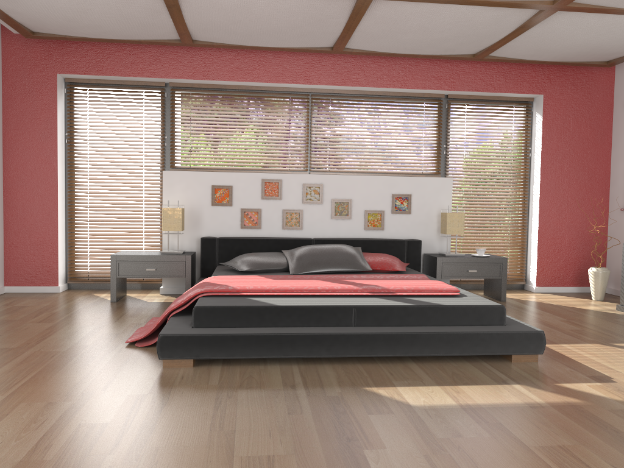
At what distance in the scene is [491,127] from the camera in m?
5.90

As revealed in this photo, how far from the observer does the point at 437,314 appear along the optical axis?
3.19m

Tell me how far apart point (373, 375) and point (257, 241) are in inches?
101

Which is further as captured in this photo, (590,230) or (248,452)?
(590,230)

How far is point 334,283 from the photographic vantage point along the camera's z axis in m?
3.67

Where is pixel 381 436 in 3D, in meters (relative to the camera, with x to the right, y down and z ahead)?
(0.27, 0.78, 2.09)

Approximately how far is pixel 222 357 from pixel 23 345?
134cm

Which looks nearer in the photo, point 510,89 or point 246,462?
point 246,462

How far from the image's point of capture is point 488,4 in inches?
154

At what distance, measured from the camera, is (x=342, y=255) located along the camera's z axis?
4665mm

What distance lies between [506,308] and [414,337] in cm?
218

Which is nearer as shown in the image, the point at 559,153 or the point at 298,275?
the point at 298,275

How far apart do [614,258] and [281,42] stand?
411 cm

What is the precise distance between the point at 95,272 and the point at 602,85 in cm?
566

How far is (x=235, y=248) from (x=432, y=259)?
6.22ft

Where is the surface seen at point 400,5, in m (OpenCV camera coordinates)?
(0.65, -1.68, 3.99)

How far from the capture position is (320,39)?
480 centimetres

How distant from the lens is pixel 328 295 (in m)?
3.49

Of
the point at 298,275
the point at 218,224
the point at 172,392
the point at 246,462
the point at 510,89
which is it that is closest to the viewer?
the point at 246,462

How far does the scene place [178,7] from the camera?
13.3ft

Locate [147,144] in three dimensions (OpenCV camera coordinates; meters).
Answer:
(-1.66, -0.90, 5.45)

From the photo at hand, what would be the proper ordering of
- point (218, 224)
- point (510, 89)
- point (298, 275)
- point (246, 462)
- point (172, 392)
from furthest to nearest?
point (510, 89) > point (218, 224) > point (298, 275) > point (172, 392) > point (246, 462)

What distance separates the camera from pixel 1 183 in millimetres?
5118
